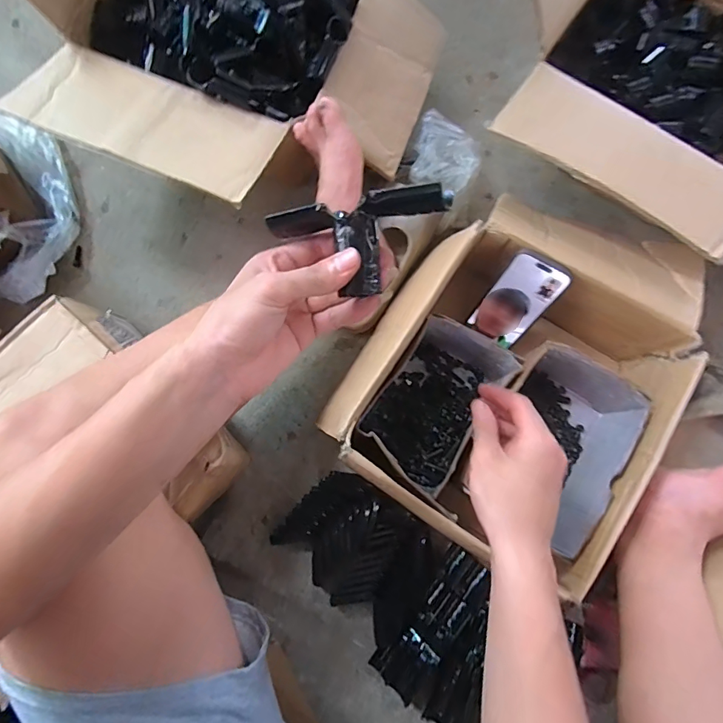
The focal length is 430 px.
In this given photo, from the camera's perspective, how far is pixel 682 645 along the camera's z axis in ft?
1.413

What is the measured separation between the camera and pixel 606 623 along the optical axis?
1.771 feet

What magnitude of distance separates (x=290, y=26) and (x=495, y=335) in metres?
0.459

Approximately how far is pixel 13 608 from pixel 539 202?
2.476ft

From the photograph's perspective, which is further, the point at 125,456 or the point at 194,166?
the point at 194,166

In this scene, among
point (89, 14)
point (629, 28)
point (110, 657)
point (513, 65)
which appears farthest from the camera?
point (513, 65)

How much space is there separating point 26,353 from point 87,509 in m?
0.288

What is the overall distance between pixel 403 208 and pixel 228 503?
1.518ft

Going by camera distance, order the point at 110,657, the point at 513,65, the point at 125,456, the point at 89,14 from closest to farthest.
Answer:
the point at 125,456, the point at 110,657, the point at 89,14, the point at 513,65

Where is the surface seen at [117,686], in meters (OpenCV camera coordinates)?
(-0.206, 0.272, 0.368)

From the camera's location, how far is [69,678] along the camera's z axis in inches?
13.91

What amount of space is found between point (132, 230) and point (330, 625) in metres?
0.609

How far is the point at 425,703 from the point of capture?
1.766ft

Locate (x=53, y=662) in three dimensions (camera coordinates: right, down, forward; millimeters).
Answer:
(-247, 240, 348)

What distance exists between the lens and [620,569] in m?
0.504

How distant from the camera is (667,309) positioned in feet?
1.656

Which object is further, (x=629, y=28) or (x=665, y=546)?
(x=629, y=28)

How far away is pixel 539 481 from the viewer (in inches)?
13.94

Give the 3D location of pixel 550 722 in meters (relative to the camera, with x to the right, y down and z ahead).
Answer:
(0.123, 0.235, 0.296)

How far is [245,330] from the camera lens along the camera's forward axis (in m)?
0.271

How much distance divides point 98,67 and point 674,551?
2.831 feet

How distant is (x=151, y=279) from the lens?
0.620m

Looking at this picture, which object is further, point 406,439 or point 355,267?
point 406,439
